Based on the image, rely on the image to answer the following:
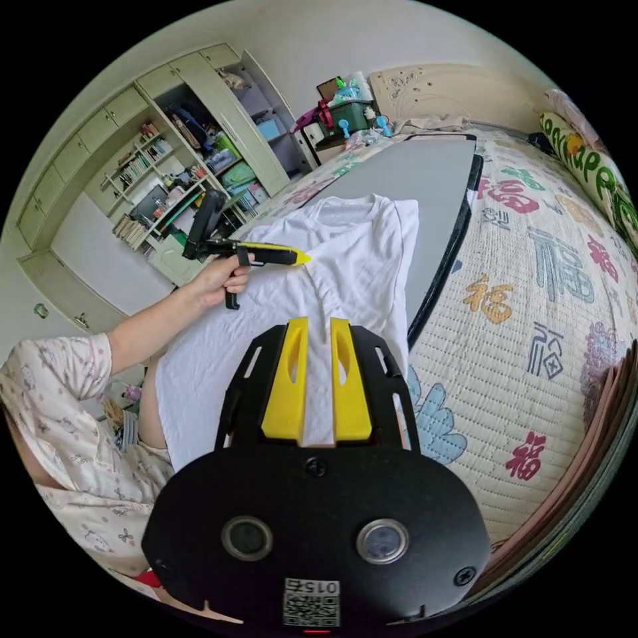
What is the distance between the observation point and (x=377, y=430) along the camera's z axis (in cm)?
5.8

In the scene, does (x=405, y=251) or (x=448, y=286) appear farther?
(x=405, y=251)

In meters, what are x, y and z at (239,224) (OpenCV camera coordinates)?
(-1.120, -1.424, 2.334)

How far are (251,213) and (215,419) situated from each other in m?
2.925

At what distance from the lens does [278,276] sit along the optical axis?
398 mm

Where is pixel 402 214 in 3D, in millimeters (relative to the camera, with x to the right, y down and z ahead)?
(171, -217, 315)

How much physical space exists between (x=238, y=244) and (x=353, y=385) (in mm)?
315

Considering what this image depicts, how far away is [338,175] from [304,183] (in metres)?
0.255

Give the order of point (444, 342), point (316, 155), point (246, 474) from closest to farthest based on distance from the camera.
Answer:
point (246, 474), point (444, 342), point (316, 155)

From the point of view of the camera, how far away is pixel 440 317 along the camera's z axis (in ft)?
0.702

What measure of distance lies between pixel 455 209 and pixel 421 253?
0.168m

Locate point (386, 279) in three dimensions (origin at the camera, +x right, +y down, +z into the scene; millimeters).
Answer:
(104, -66, 264)

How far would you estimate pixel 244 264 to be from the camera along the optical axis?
302 mm

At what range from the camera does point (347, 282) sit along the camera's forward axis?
297 millimetres

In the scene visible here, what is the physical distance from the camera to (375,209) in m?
0.362

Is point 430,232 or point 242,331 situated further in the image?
point 242,331

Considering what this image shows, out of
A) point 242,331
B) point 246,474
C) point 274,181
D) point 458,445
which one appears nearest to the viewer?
point 246,474

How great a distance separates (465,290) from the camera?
0.212 meters

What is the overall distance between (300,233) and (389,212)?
0.237 meters

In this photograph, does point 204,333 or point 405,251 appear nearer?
point 405,251

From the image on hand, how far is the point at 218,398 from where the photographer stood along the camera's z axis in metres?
0.296

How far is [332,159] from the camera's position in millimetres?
1022

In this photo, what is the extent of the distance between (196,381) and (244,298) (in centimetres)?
22.0
